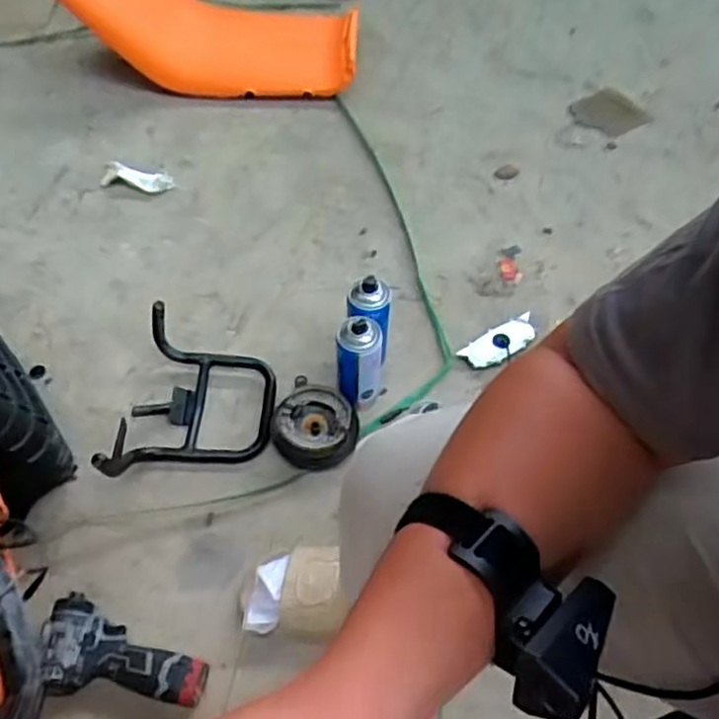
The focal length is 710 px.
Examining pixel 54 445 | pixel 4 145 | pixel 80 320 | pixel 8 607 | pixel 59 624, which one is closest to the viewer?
pixel 8 607

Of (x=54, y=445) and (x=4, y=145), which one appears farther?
(x=4, y=145)

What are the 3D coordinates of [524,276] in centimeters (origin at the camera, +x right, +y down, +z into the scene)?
(28.2, -14.2, 121.0)

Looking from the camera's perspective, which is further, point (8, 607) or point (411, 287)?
point (411, 287)

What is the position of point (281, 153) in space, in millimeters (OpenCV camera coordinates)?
(-140, -372, 1283)

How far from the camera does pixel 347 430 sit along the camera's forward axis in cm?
100.2

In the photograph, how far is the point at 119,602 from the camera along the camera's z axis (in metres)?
0.898

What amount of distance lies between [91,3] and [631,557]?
1.142 meters

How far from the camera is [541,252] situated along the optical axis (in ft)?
4.074

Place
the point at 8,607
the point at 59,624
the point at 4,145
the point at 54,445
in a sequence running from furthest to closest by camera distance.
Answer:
the point at 4,145, the point at 54,445, the point at 59,624, the point at 8,607

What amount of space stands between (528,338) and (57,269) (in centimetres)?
77.3

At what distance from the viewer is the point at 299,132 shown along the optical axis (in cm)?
131.5

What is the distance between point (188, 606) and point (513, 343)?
610mm

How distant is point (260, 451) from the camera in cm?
100.7

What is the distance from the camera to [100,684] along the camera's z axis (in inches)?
32.99

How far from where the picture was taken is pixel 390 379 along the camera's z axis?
3.591 ft

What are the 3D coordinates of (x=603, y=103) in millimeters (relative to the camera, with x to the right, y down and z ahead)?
(509, -534, 1478)

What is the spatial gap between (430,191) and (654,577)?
96.4 centimetres

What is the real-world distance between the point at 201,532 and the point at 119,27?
82.8 centimetres

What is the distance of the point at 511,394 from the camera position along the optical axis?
0.389 meters

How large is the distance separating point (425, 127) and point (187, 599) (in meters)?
0.922

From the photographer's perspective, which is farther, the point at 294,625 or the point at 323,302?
the point at 323,302

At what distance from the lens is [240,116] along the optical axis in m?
1.332
